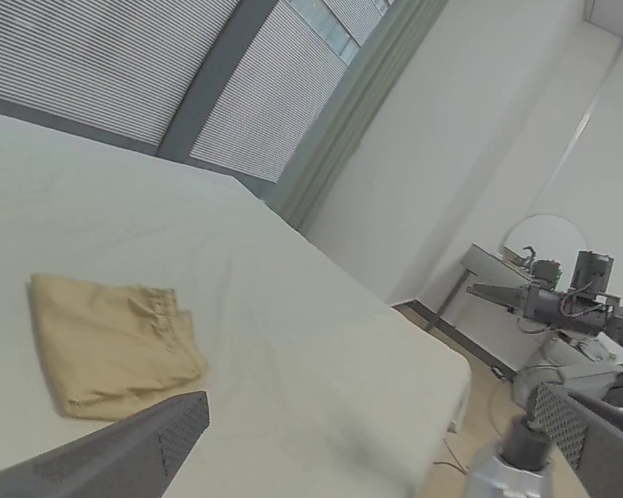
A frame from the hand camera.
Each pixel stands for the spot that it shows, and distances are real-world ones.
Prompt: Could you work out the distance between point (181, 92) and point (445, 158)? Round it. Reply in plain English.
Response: Somewhere around 5 feet.

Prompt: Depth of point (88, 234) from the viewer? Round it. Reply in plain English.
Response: Estimated at 2 feet.

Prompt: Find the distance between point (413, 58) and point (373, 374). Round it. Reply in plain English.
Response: About 7 feet apart.

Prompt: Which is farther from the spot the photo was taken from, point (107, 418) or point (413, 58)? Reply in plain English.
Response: Point (413, 58), by depth.

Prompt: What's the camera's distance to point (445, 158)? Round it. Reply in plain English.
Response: Approximately 7 feet.

